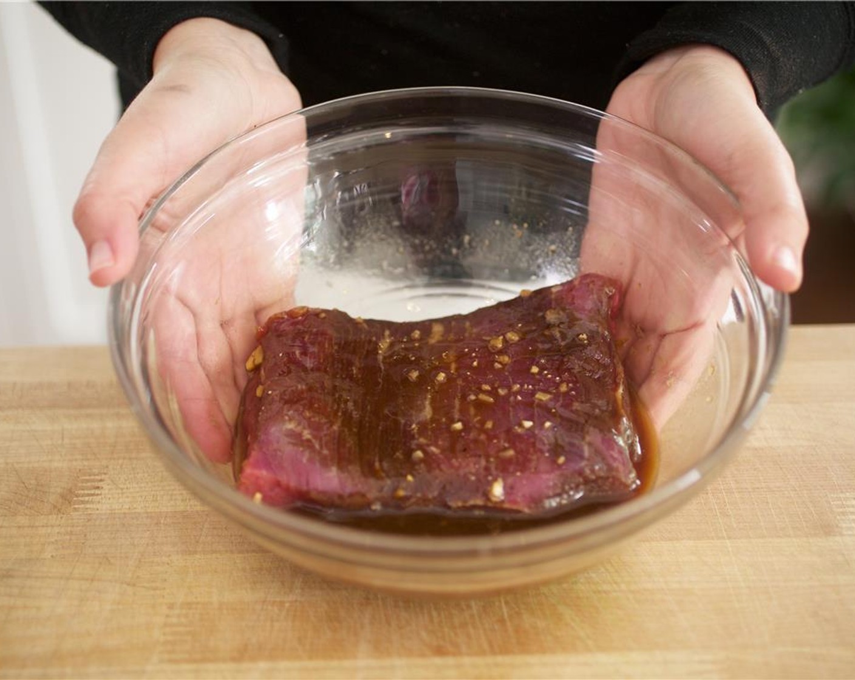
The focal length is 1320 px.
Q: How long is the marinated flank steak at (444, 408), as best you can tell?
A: It's about 14.2 centimetres long.
